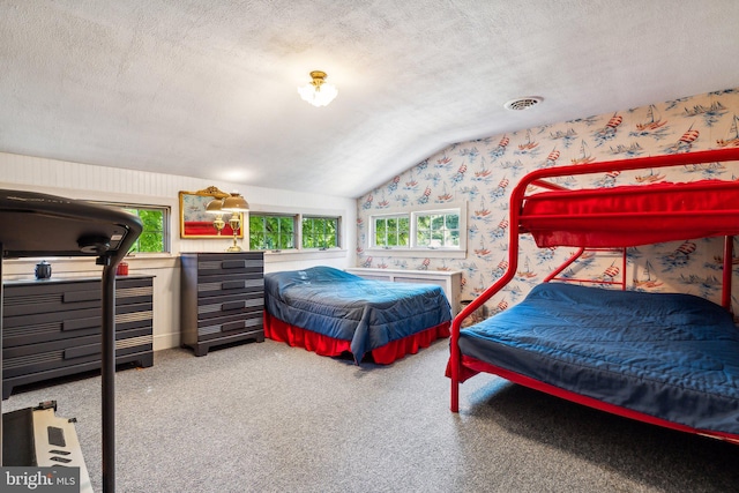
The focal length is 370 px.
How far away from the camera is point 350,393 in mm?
2568

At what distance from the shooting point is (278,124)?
10.7 feet

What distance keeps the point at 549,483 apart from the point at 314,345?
2.32 meters

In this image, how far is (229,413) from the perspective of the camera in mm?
2270

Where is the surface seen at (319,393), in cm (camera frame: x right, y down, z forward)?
(-35, 103, 257)

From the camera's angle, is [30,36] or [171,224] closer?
[30,36]

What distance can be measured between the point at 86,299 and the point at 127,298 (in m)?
0.29

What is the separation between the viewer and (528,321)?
255 cm

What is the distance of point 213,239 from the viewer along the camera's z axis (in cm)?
400

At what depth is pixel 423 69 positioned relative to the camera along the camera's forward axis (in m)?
2.71

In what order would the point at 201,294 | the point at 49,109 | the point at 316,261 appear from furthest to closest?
the point at 316,261 → the point at 201,294 → the point at 49,109

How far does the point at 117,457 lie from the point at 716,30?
4156 mm

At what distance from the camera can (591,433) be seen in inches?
79.7

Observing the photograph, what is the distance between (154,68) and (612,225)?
2880mm

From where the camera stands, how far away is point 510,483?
5.32 ft

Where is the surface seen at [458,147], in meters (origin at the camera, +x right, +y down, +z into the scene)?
(1.12, -1.25, 4.60)

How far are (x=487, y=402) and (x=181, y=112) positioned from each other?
3.06 metres

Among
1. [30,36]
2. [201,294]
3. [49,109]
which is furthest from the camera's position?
[201,294]

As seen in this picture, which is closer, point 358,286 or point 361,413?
point 361,413

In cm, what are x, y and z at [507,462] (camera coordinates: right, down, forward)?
(67, 104, 177)

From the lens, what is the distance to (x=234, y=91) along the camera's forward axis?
2734 millimetres

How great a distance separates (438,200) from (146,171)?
328 cm
